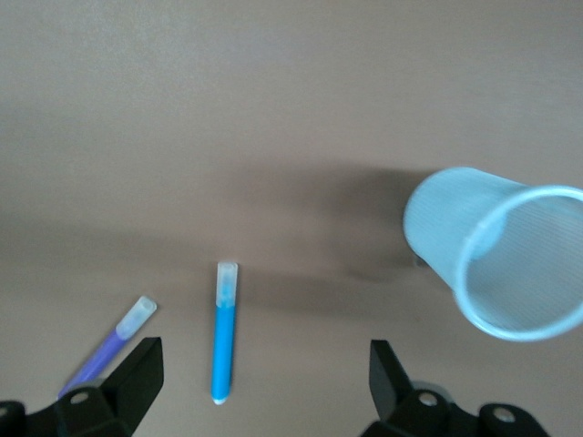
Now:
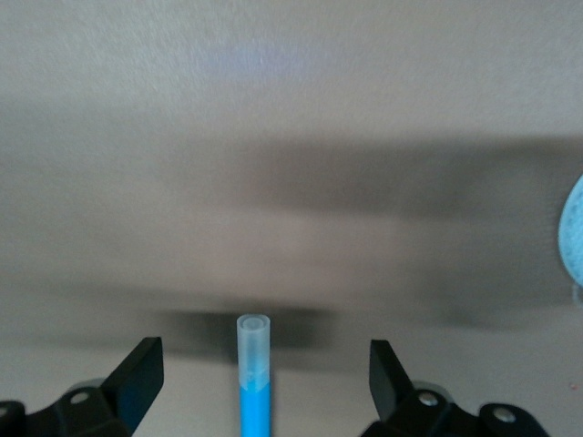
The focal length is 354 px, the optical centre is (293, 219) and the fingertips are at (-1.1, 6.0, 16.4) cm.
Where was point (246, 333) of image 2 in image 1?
[223, 271]
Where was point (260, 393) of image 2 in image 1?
[228, 311]
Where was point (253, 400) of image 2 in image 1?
[224, 315]
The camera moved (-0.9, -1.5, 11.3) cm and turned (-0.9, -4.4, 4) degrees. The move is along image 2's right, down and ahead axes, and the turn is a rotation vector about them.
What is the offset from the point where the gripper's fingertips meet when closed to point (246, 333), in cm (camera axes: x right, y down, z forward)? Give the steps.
In image 1: (223, 271)
Lens distortion: small
Without the rotation = (223, 271) rotated by (0.9, 4.4, -4) degrees = (255, 269)
Parallax in y = 269 − 333 = -64 px
Pixels from centre = 269 − 219 = 50 px
Depth = (focal length × move down − pixels from centre × move ahead) ÷ parallax = (354 × (-1.5) − 50 × 11.3) ÷ (-64) = (-531 − 565) ÷ (-64) = -1096 ÷ (-64) = 17.1 cm
Right of the camera = (x − centre x) × depth ÷ focal length = (246 − 293) × 17.1 ÷ 354 = -2.3 cm
Down from the camera = (y − centre y) × depth ÷ focal length = (333 − 219) × 17.1 ÷ 354 = 5.5 cm
Offset = (right, down, depth) − fingertips = (-2.3, 5.5, 17.1) − (-1.1, 6.0, 16.4) = (-1.2, -0.5, 0.7) cm
Between the fingers? maybe
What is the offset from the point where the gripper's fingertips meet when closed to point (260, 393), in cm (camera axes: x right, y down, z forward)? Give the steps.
In image 1: (228, 311)
Lens distortion: small
Without the rotation = (228, 311) rotated by (0.9, 4.4, -4) degrees = (262, 307)
Parallax in y = 307 − 393 = -86 px
Pixels from centre = 307 − 219 = 88 px
Depth = (focal length × move down − pixels from centre × move ahead) ÷ parallax = (354 × (-1.5) − 88 × 11.3) ÷ (-86) = (-531 − 994.4) ÷ (-86) = -1525.4 ÷ (-86) = 17.7 cm
Right of the camera = (x − centre x) × depth ÷ focal length = (260 − 293) × 17.7 ÷ 354 = -1.7 cm
Down from the camera = (y − centre y) × depth ÷ focal length = (393 − 219) × 17.7 ÷ 354 = 8.7 cm
Offset = (right, down, depth) − fingertips = (-1.7, 8.7, 17.7) − (-1.1, 6.0, 16.4) = (-0.6, 2.7, 1.3) cm
Between the fingers? no
